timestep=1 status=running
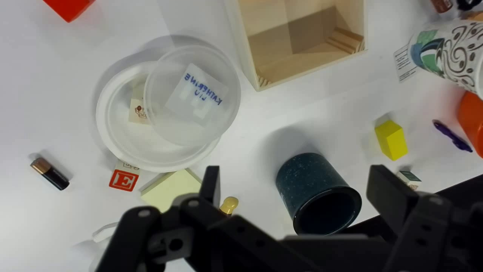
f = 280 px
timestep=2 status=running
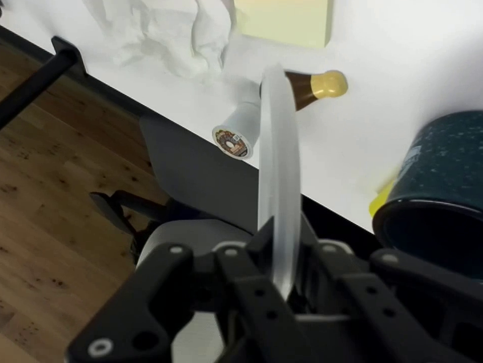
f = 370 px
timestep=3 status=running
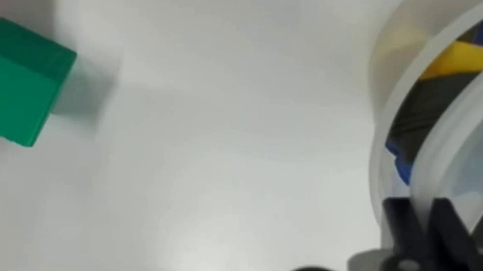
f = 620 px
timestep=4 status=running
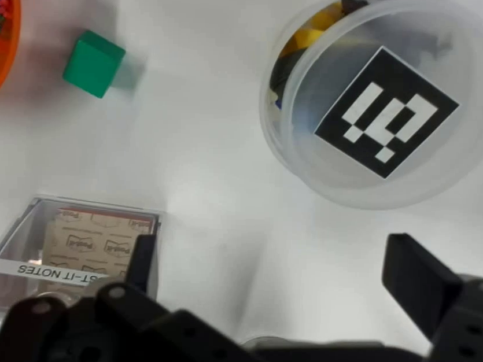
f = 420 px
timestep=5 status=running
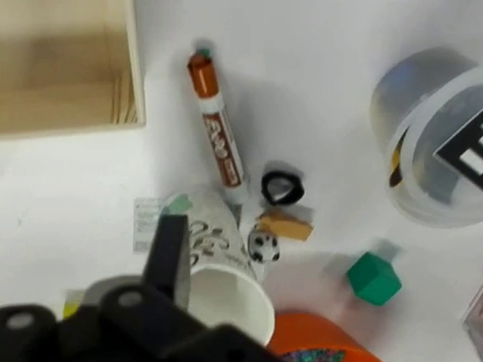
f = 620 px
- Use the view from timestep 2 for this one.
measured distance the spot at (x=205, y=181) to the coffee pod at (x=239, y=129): 79.7 cm
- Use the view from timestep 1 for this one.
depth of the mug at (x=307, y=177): 39.8 cm
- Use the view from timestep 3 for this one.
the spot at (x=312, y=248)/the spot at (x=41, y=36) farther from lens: the spot at (x=312, y=248)
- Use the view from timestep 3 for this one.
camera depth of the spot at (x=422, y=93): 18.0 cm
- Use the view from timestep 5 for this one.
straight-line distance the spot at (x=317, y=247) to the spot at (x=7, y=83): 28.0 cm
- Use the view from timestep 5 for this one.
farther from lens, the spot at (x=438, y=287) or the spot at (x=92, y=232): the spot at (x=438, y=287)
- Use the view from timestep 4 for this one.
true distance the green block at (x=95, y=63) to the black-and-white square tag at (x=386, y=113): 18.2 cm
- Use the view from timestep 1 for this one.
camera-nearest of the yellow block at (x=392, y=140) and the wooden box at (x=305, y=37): the wooden box
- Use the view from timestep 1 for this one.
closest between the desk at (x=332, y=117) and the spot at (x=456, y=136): the desk at (x=332, y=117)
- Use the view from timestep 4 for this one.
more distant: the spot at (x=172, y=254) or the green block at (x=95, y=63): the spot at (x=172, y=254)
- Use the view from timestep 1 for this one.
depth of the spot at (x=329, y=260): 8.6 cm
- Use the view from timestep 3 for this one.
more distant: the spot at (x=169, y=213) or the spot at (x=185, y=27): the spot at (x=169, y=213)
